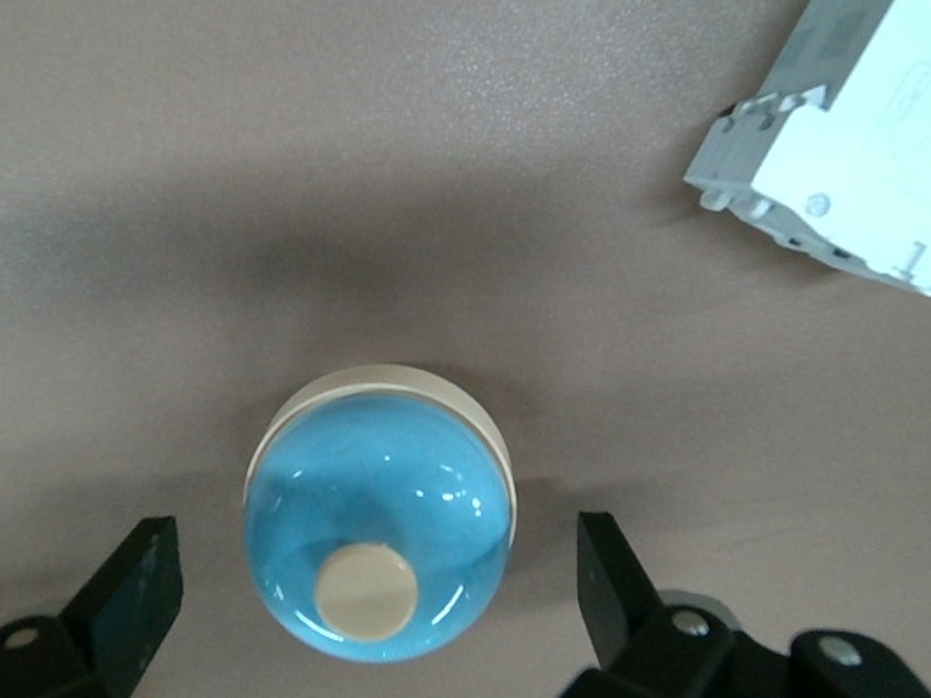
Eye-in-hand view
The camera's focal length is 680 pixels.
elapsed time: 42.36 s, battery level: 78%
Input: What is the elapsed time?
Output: 42.36 s
Input: Are my fingertips within 300mm of the pale grey modular block near (856,156)? Yes or no?
Output: yes
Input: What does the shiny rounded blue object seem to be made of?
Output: Glossy plastic or glazed ceramic
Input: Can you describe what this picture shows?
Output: A round, glossy blue object with a cream rim and a cream circle sits between two black gripper fingers, with a pale grey and white device partly in view at the upper right.
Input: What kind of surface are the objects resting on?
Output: They are on a plain, smooth, brownish-grey surface.
